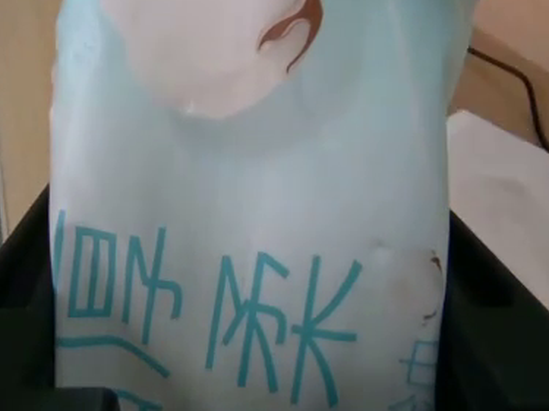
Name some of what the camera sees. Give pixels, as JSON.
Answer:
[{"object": "package", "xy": [259, 139]}]

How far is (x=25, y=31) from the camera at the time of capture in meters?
0.516

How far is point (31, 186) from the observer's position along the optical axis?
14.48 inches

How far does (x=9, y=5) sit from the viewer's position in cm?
55.4

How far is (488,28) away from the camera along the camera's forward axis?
0.474 meters

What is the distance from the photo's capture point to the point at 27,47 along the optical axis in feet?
1.620

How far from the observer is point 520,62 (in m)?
0.450

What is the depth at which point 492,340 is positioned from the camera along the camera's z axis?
82 mm
